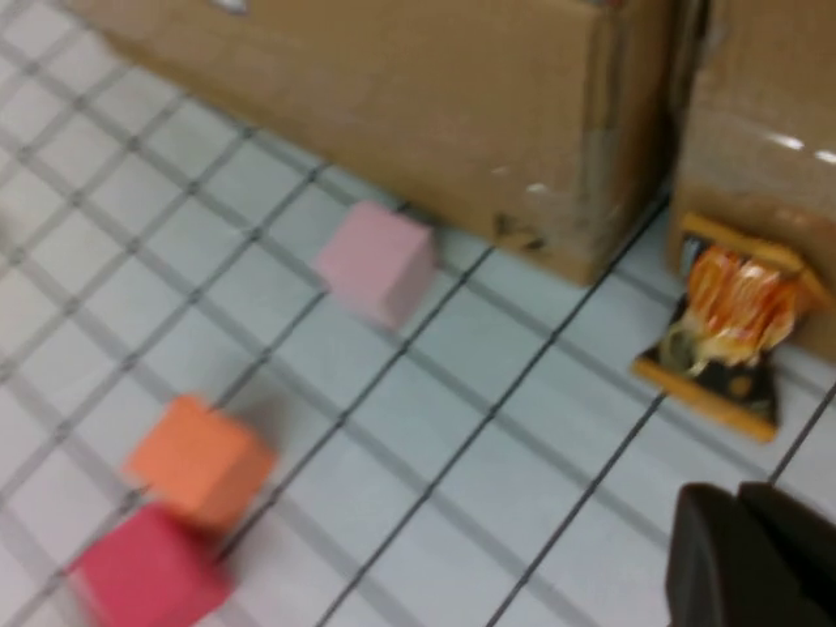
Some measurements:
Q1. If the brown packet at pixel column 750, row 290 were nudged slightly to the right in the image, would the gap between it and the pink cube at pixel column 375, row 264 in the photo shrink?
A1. no

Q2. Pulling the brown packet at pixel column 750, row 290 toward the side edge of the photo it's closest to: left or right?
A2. right

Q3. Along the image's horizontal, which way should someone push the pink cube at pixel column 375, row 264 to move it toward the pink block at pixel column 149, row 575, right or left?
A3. left

